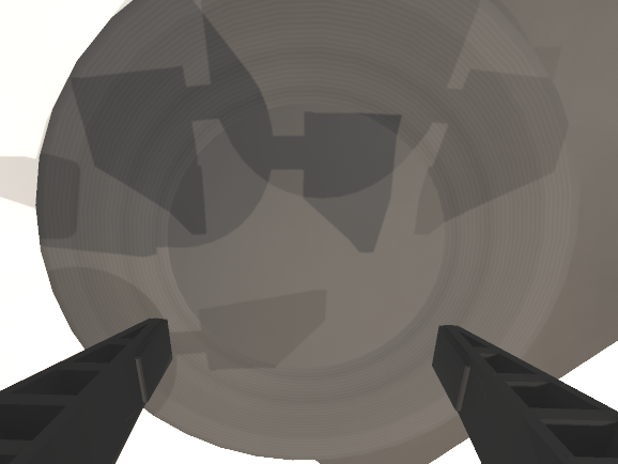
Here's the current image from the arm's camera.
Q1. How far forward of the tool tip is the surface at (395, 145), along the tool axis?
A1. 2.3 inches

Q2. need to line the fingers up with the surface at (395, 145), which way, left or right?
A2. right

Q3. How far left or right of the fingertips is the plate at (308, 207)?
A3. right 0.1 inches

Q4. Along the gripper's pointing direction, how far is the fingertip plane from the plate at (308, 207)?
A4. 2.2 inches

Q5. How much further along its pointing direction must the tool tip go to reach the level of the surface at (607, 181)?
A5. 2.5 inches

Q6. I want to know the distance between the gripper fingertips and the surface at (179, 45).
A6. 4.8 inches

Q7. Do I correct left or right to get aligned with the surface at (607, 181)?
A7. right

